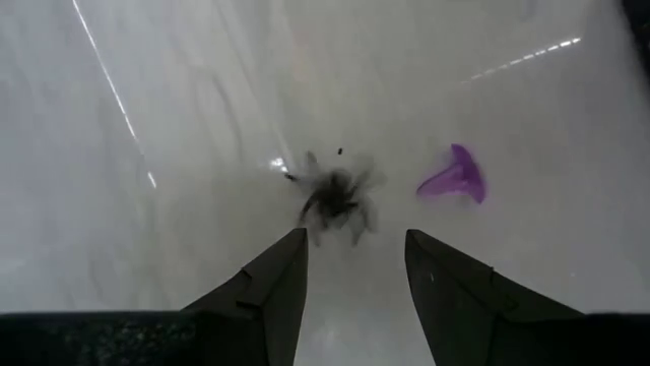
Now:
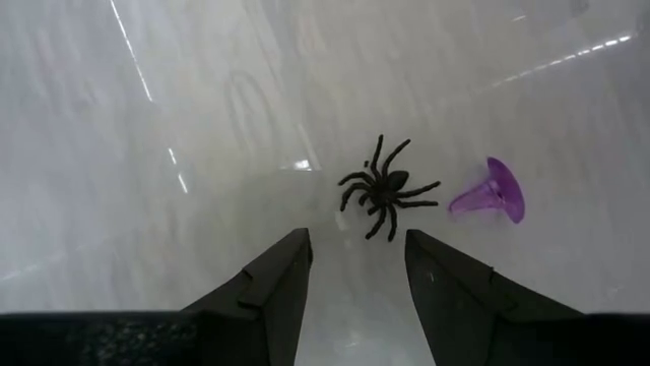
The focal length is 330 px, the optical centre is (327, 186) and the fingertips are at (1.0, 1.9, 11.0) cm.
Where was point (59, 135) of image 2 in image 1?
[34, 131]
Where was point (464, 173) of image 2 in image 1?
[431, 160]
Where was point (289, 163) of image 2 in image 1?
[265, 161]
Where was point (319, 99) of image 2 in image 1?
[291, 98]
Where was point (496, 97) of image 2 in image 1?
[458, 94]
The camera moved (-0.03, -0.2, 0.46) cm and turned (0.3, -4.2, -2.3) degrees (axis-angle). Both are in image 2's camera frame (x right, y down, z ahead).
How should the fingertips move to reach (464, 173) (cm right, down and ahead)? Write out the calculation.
Match in image 1: (431, 160)
Lens distortion: small
With the camera's turn undone = (431, 160) rotated by (-0.3, 4.2, 2.3) degrees = (459, 166)
Disparity in y = 166 - 173 = -7 px, too small to triangulate
Depth ~ 11.3 cm
Right of the camera = (x - centre x) * depth / focal length = (464 - 327) * 11.3 / 330 = 4.7 cm
Down from the camera = (y - centre y) * depth / focal length = (173 - 186) * 11.3 / 330 = -0.4 cm
From the fingertips = (right, down, depth) - fingertips = (4.7, -0.4, 11.3) - (1.0, 1.9, 11.0) = (3.7, -2.3, 0.3) cm
Between the fingers? no
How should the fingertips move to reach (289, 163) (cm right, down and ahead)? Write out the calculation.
Match in image 1: (265, 161)
Lens distortion: small
With the camera's turn undone = (265, 161) rotated by (-0.3, 4.2, 2.3) degrees = (291, 161)
Disparity in x = 291 - 289 = 2 px, too small to triangulate
Depth ~ 10.6 cm
Right of the camera = (x - centre x) * depth / focal length = (289 - 327) * 10.6 / 330 = -1.2 cm
Down from the camera = (y - centre y) * depth / focal length = (163 - 186) * 10.6 / 330 = -0.7 cm
From the fingertips = (right, down, depth) - fingertips = (-1.2, -0.7, 10.6) - (1.0, 1.9, 11.0) = (-2.2, -2.6, -0.4) cm
Between the fingers? no
